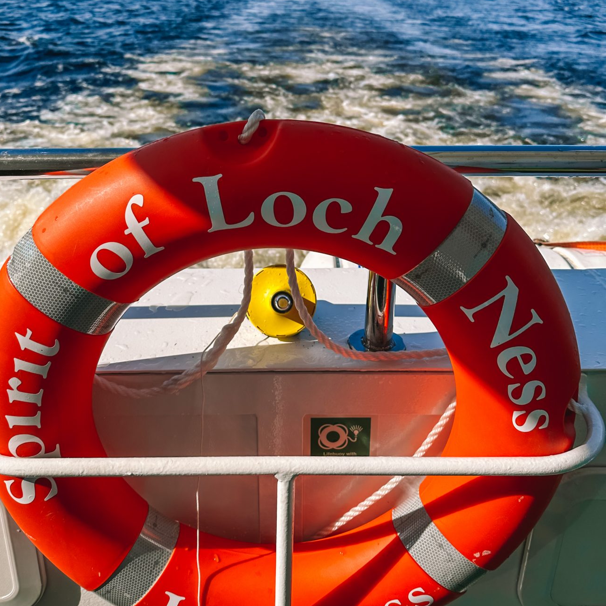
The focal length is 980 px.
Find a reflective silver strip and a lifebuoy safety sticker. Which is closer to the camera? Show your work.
Reflective silver strip: at (59, 292), depth ≈ 122.2 cm
Lifebuoy safety sticker: at (339, 436), depth ≈ 139.5 cm
Depths: 122.2 < 139.5
Answer: reflective silver strip
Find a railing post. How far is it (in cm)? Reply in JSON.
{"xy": [284, 564], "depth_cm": 127.9}
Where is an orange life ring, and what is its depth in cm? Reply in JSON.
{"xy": [313, 215], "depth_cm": 118.7}
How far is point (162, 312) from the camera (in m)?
1.487
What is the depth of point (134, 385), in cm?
136.3
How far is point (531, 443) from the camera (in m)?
1.284
